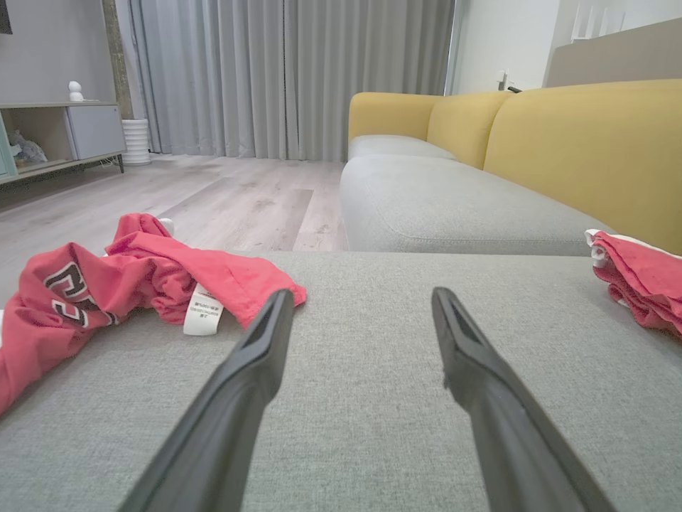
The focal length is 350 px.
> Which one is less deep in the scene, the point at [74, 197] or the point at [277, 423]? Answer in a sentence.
Measured from the camera, the closer of the point at [74, 197] and the point at [277, 423] is the point at [277, 423].
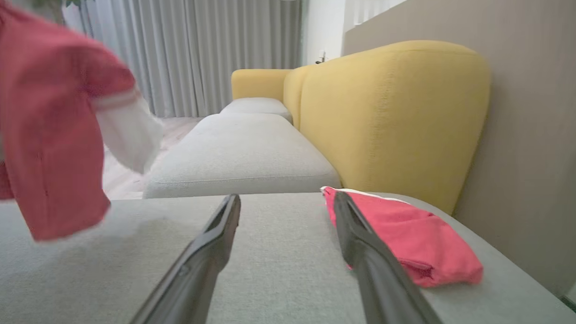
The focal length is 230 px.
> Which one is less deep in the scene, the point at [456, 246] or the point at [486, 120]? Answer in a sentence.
Measured from the camera, the closer of the point at [456, 246] and the point at [486, 120] is the point at [456, 246].
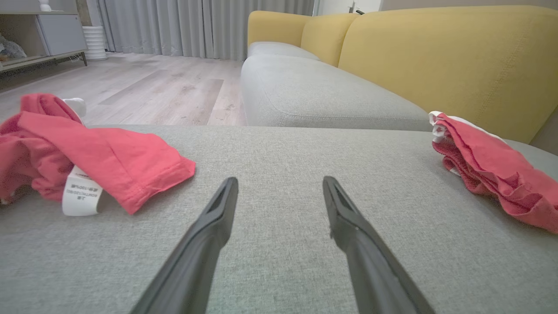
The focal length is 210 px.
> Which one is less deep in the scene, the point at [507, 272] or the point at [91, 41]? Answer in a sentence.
Measured from the camera, the closer of the point at [507, 272] and the point at [91, 41] is the point at [507, 272].
